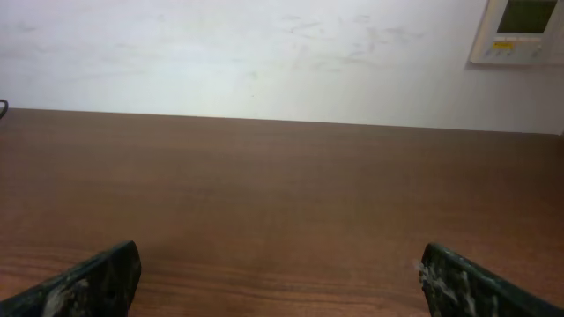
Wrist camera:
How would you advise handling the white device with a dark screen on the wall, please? Touch it gently; don't pull it.
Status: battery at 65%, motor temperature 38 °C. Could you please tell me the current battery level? The battery level is 65%.
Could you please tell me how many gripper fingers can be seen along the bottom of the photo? Two gripper fingers can be seen.
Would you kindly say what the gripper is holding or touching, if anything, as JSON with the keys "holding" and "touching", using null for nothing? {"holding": null, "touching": null}
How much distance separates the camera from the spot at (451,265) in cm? 7.9
